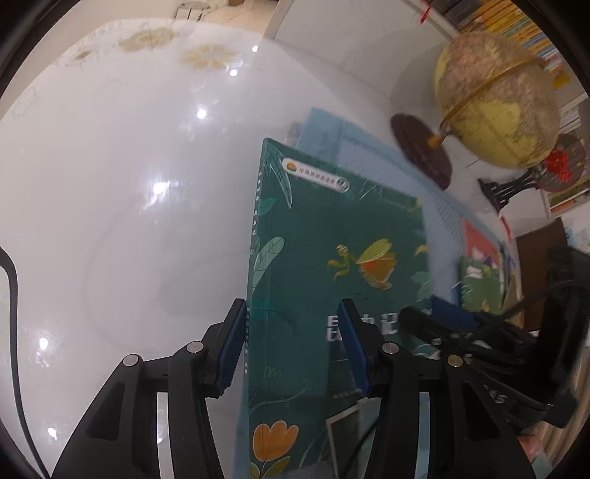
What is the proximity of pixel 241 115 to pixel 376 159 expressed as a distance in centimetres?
13.5

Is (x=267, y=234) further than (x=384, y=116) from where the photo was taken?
No

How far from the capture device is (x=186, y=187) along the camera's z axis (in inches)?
5.13

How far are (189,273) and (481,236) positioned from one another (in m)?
0.401

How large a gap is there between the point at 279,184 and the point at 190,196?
0.190 feet

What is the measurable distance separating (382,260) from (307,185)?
0.079m

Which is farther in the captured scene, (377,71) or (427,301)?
(377,71)

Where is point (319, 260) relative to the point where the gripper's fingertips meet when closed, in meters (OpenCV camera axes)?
(0.018, -0.026, 0.009)

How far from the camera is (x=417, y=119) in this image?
0.273 meters

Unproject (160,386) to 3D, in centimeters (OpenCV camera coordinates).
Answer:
(-4.7, 5.1, 6.0)

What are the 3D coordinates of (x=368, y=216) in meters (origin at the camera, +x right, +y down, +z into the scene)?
(0.059, -0.023, 0.168)

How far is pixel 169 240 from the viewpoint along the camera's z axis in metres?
0.118

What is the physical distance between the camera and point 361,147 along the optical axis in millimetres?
200

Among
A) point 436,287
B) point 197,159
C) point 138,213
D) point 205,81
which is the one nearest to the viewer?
point 138,213

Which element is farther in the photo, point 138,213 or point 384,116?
point 384,116

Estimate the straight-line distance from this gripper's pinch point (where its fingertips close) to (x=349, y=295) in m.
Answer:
0.039

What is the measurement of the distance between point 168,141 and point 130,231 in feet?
0.233

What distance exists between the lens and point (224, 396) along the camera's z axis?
10.2 centimetres

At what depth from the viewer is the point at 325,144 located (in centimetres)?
18.1

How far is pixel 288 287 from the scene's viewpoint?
0.126 meters

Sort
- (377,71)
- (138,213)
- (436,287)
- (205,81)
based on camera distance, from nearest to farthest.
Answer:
1. (138,213)
2. (205,81)
3. (436,287)
4. (377,71)

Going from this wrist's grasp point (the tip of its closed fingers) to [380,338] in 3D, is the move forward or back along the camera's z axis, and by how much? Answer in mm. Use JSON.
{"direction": "back", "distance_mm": 49}

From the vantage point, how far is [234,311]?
3.97 inches

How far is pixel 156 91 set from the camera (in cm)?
13.9

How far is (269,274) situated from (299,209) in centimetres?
4.7

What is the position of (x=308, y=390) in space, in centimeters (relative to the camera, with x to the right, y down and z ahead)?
(1.0, 8.4, 11.3)

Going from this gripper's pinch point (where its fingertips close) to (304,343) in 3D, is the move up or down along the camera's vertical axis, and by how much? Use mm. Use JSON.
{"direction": "down", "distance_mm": 20}
